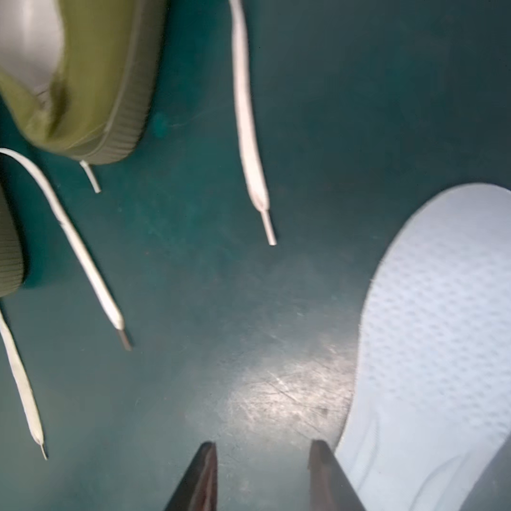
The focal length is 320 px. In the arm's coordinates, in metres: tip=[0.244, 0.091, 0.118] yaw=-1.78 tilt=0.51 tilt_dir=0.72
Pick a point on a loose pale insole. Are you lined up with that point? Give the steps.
Loose pale insole: at (458, 321)
Spot straight below the gripper: (330, 340)
Offset right in the picture ≈ 0.065 m
Offset up in the picture ≈ 0.021 m
Picture right, in the arm's axes = (cos(yaw), sin(yaw)) = (cos(-1.78), sin(-1.78)) = (-0.208, -0.978)
Picture up, in the arm's axes = (-sin(yaw), cos(yaw)) = (0.978, -0.208)
Move = offset right × picture right + offset up × picture up = 0.065 × (-0.208, -0.978) + 0.021 × (0.978, -0.208) = (0.007, -0.068) m
New position = tip + move = (0.244, 0.091) + (0.007, -0.068) = (0.251, 0.023) m
Length of the move = √(0.007² + (-0.068)²) = 0.068 m
Lined up (within 0.02 m)? 0.068 ≥ 0.02, so no
